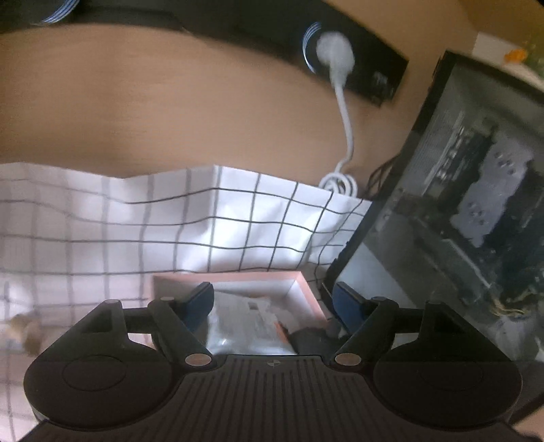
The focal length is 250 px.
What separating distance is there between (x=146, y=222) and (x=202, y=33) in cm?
20.9

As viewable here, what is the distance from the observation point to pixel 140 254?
283 millimetres

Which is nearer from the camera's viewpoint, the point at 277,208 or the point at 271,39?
the point at 271,39

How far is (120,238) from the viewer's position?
0.862 ft

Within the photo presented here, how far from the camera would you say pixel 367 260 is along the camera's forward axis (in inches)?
13.59

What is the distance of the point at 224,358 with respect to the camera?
0.061 m

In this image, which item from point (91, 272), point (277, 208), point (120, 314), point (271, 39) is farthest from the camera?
point (277, 208)

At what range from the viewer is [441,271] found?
0.254 meters

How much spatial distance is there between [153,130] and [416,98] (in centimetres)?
39.2

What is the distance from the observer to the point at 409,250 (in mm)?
290

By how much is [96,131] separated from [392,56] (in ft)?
1.197

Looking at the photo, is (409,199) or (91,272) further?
(409,199)

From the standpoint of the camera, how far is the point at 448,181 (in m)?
0.244

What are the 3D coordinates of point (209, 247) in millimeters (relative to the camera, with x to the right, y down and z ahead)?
(-86, 31, 331)

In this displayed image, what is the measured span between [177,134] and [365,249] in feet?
0.946

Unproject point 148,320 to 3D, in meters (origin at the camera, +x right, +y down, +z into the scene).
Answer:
(-0.046, 0.035, 0.080)

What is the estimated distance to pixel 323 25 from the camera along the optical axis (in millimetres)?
202
